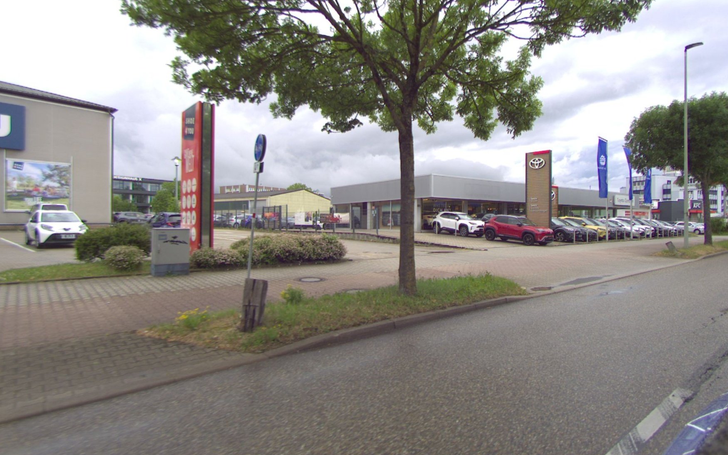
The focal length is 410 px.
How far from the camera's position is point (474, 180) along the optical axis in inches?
1207

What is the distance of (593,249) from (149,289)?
19.9 m

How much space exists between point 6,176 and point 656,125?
44.3 metres

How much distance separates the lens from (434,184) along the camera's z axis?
2836 centimetres

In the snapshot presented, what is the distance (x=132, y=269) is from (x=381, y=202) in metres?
25.8

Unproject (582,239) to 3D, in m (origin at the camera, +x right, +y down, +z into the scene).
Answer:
(15.13, 0.78, 28.56)

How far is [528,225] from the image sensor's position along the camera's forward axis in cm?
2323

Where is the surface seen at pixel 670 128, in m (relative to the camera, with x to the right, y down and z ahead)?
(17.19, -5.35, 22.97)

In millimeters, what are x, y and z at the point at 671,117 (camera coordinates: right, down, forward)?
(17236, -5933, 22982)

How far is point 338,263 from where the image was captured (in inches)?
504

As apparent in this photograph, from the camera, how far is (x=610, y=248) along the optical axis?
21.3 meters

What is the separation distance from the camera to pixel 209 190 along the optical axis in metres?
11.4

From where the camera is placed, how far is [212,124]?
11.4 metres

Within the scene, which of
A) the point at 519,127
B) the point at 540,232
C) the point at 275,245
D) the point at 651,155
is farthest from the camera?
the point at 651,155

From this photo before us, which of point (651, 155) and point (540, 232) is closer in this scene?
point (540, 232)

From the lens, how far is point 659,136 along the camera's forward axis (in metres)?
23.4

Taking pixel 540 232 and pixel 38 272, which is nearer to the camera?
pixel 38 272

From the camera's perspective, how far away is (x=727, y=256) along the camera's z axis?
19.2 m

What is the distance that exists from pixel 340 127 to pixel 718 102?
24092 mm

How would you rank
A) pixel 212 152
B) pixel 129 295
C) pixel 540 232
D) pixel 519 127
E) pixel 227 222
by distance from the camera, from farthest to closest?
pixel 227 222 → pixel 540 232 → pixel 212 152 → pixel 519 127 → pixel 129 295

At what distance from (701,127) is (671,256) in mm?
9869

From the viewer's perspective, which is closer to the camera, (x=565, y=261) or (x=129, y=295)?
(x=129, y=295)

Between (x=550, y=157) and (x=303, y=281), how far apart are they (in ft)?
69.0
